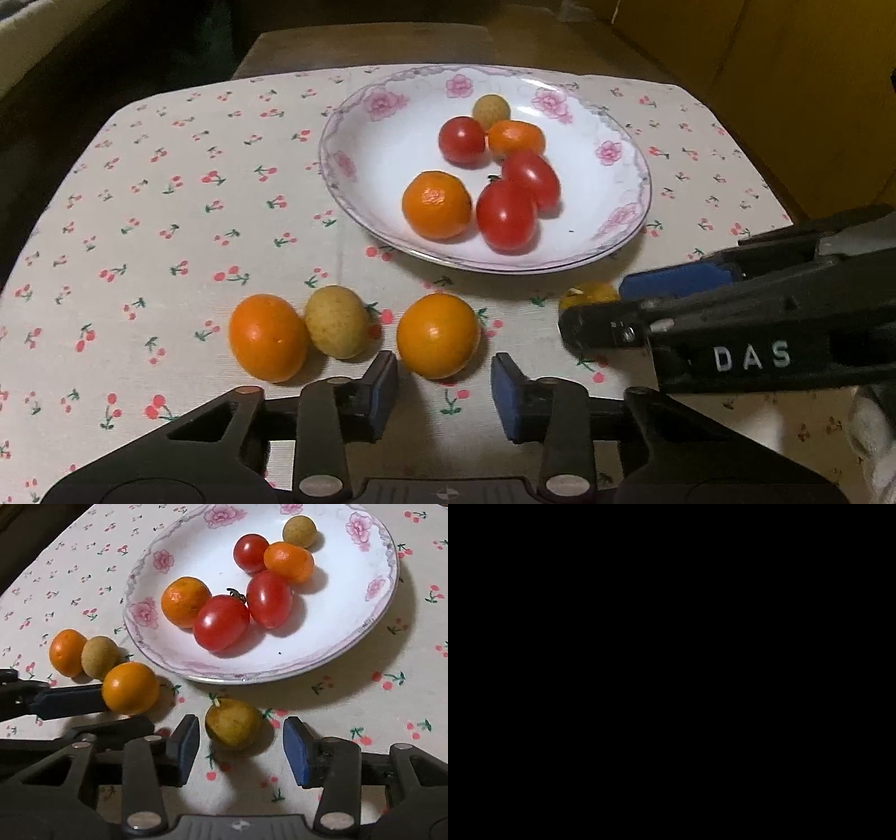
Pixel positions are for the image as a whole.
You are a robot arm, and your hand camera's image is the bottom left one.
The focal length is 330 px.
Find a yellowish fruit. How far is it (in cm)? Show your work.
Position in the image: (233, 723)
Endpoints: (207, 710), (257, 737)
Span in pixels = sqrt((257 - 207)^2 + (737 - 710)^2) = 57 px
True span: about 2.9 cm
Depth = focal length * true span / span in pixels = 330 * 2.9 / 57 = 16.8 cm
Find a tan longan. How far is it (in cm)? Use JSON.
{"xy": [99, 656], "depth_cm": 21.1}
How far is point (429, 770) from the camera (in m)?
0.07
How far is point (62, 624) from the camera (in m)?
0.27
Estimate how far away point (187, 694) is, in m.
0.20
